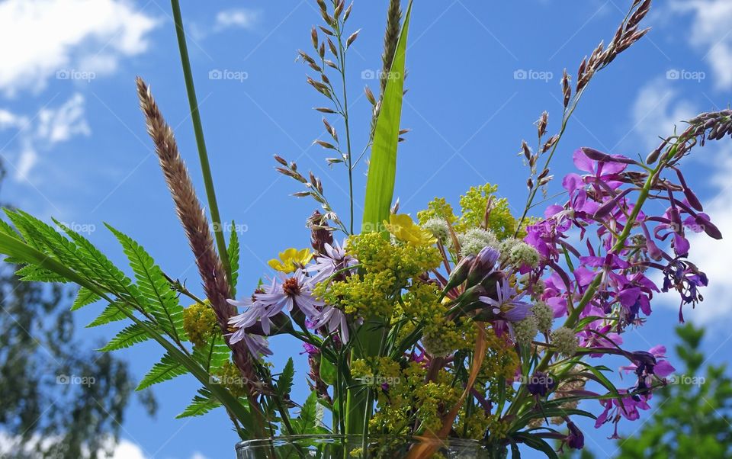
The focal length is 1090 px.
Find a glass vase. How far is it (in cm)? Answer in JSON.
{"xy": [360, 447], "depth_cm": 40.5}
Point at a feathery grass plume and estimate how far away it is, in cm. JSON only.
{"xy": [194, 221], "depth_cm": 40.4}
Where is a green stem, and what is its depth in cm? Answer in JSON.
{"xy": [598, 278], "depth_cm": 44.7}
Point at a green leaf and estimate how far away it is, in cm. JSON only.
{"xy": [152, 286], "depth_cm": 42.7}
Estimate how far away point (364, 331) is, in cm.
41.9
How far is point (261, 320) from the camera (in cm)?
40.9
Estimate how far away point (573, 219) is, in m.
0.463
